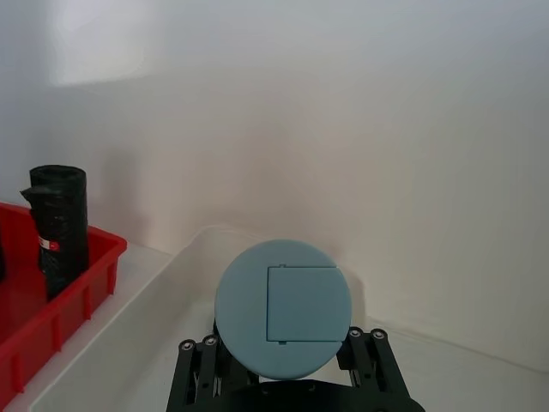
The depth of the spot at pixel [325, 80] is 15.4 inches.
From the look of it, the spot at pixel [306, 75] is 15.5 inches from the camera.
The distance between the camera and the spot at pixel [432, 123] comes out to 15.2 inches.
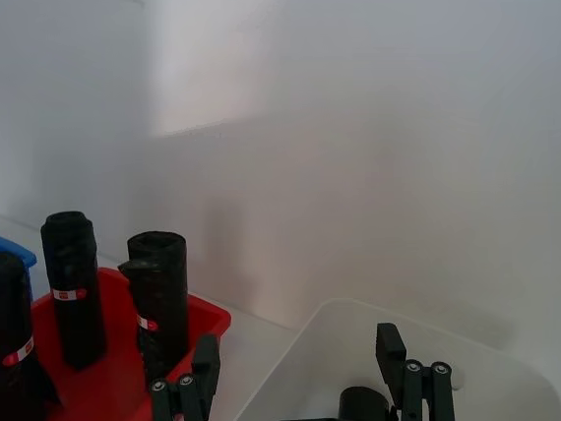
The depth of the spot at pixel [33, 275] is 21.1 inches.
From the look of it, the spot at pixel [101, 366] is 15.8 inches from the camera.
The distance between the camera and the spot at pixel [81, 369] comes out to 15.5 inches.
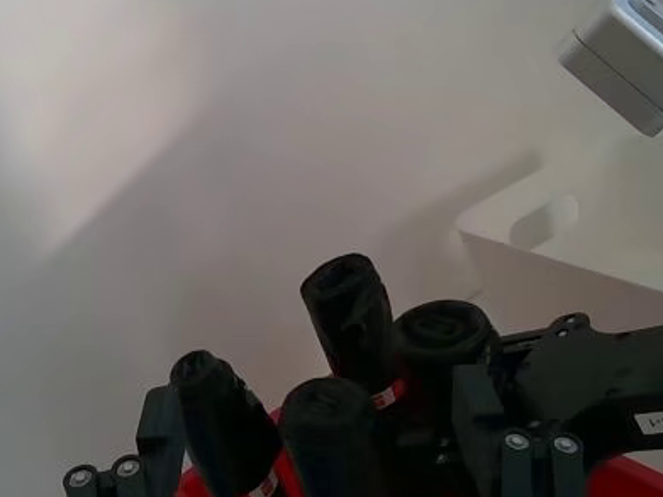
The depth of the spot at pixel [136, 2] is 17.3 inches.
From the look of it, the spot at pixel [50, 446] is 18.4 inches from the camera.
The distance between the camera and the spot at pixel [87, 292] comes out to 18.2 inches.
